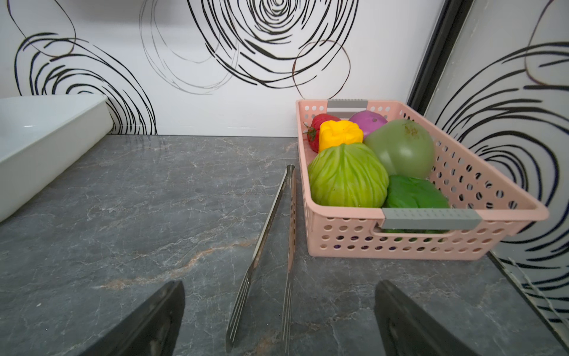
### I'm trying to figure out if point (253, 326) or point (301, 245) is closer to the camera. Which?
point (253, 326)

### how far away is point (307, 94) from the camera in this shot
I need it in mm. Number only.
453

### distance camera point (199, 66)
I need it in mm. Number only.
434

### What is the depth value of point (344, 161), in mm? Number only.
228

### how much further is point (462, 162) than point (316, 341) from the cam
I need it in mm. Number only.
83

